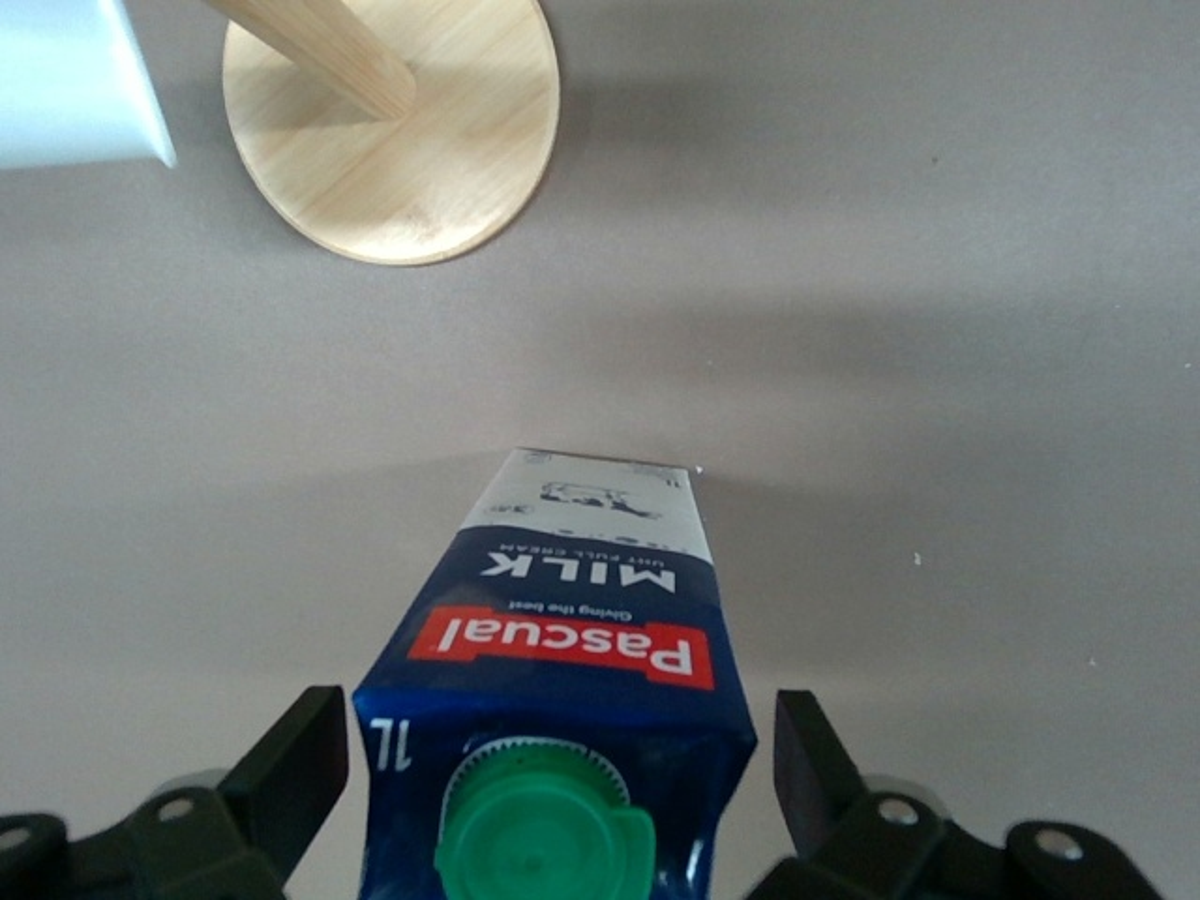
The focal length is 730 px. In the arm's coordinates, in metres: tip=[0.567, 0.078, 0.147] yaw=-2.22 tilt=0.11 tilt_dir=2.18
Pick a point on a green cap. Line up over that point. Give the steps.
Green cap: pixel (546, 842)
Going straight down, the gripper lands at: (594, 533)
Error right in the picture ≈ 0.003 m
Error up in the picture ≈ 0.010 m (as if seen from straight overhead; perspective puts the point's pixel below the landing spot)
Picture right, in the arm's axes = (cos(yaw), sin(yaw)) = (cos(-2.22), sin(-2.22)) = (-0.605, -0.797)
Picture up, in the arm's axes = (-sin(yaw), cos(yaw)) = (0.797, -0.605)
Move = error right × picture right + error up × picture up = 0.003 × (-0.605, -0.797) + 0.010 × (0.797, -0.605) = (0.006, -0.008) m
Target = tip + move = (0.567, 0.078) + (0.006, -0.008) = (0.573, 0.070) m
Length of the move = √(0.006² + (-0.008)²) = 0.010 m
Lined up before moving (within 0.02 m)? 0.010 < 0.02, so yes
